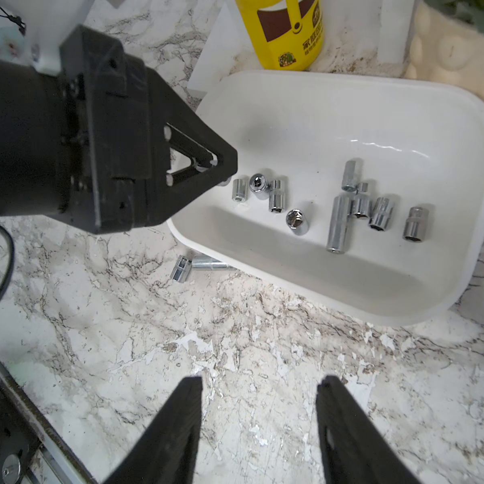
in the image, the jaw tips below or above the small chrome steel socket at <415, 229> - below
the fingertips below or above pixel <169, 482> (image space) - above
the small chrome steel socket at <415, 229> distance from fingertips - 0.193 metres
